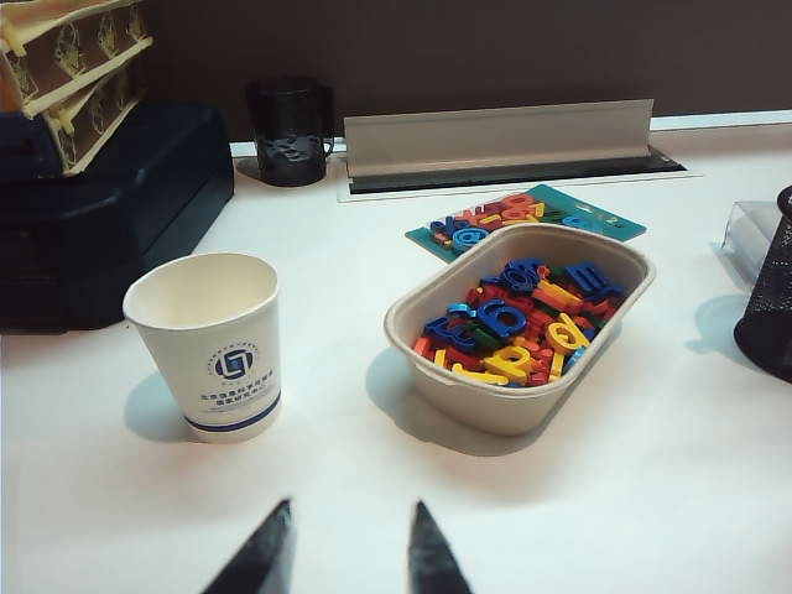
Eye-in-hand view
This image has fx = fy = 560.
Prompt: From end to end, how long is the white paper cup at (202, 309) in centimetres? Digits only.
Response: 10.1

